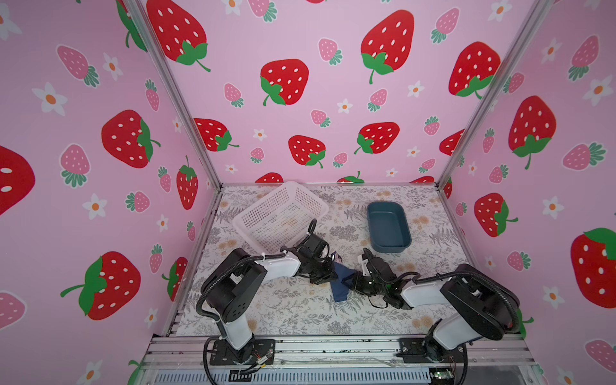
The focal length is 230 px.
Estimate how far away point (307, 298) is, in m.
0.87
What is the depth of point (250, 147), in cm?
110.8
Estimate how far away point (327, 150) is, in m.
1.13
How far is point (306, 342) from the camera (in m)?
0.79
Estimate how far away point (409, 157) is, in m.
1.16
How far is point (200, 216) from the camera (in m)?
1.15
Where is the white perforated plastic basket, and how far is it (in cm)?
(277, 222), 107.9 cm
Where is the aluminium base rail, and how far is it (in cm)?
(331, 350), 77.0 cm
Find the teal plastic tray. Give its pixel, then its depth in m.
(387, 222), 1.084 m
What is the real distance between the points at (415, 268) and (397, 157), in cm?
53.8
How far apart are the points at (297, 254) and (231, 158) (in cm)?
69.2
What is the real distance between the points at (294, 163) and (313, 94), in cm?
35.2
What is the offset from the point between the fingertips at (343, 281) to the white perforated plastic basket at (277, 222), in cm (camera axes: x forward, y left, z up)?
18.0, 28.5, 21.6
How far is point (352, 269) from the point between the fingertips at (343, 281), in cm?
6.1
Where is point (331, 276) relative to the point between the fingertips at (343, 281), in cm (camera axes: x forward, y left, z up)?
-8.0, 5.1, 4.5
